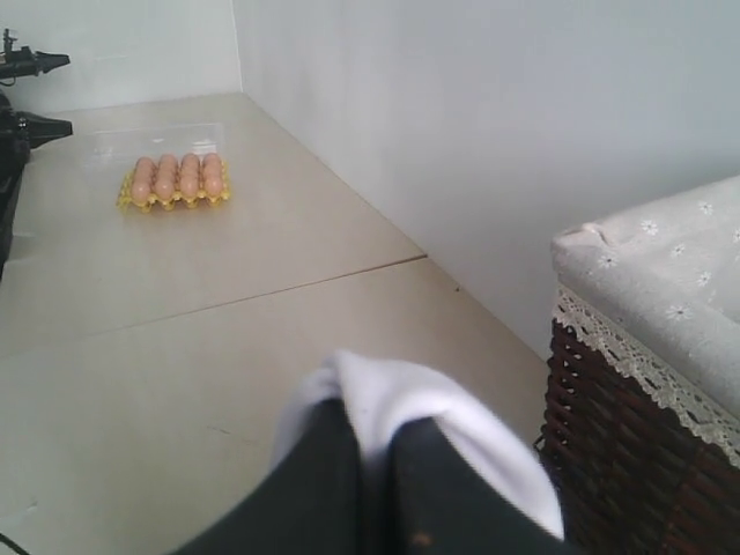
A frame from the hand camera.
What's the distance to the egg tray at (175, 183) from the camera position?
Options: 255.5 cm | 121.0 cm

121.0 cm

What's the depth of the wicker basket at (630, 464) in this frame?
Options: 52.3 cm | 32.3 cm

32.3 cm

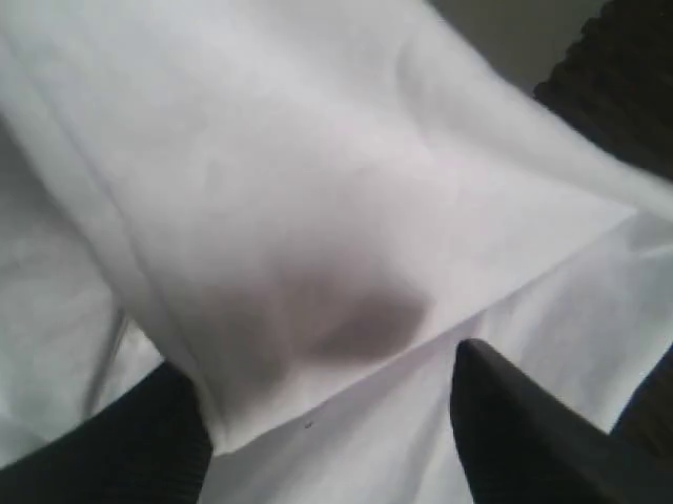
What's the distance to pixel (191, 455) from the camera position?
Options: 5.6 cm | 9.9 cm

9.9 cm

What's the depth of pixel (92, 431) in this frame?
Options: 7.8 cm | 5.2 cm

7.8 cm

